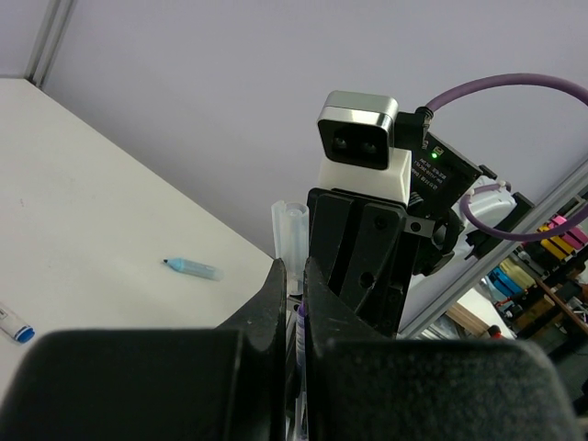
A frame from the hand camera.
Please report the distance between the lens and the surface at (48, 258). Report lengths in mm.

442mm

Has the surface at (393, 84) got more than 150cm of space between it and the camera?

no

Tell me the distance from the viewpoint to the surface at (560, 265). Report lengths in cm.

418cm

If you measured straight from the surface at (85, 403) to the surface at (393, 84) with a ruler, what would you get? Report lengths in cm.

74cm

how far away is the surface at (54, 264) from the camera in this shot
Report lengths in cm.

44cm

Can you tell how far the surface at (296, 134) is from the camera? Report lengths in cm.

75cm

